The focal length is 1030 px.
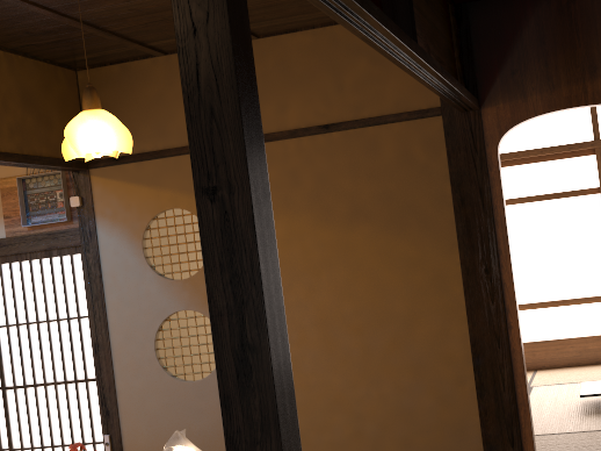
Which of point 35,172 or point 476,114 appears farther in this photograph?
point 35,172

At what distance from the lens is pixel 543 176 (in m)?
13.6

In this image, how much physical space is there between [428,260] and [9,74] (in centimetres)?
245

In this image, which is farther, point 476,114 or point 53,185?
point 53,185

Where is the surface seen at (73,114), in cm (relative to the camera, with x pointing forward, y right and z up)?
(615, -133, 65)

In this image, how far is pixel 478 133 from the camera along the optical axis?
5.54 m

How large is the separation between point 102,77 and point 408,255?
212cm

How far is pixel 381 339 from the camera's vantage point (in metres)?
5.71

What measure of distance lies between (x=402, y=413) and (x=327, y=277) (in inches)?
34.0

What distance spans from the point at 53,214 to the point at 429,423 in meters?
2.56

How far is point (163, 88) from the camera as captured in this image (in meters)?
6.08

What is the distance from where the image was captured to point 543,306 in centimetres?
957

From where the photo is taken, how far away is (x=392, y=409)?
18.7ft

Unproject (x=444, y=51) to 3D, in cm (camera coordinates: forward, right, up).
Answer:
(519, 73, 88)

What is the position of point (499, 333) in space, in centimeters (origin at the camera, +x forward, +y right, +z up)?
(551, 108, -58)

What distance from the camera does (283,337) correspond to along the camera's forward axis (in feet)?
6.14

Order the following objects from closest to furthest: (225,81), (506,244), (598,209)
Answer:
(225,81) < (506,244) < (598,209)

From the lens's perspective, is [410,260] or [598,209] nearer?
[410,260]

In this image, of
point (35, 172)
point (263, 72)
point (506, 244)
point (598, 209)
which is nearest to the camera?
point (506, 244)

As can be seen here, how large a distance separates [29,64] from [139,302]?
4.89 ft

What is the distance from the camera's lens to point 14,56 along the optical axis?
5.61 metres

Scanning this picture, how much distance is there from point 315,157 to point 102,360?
1.77 meters

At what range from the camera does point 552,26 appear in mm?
5431
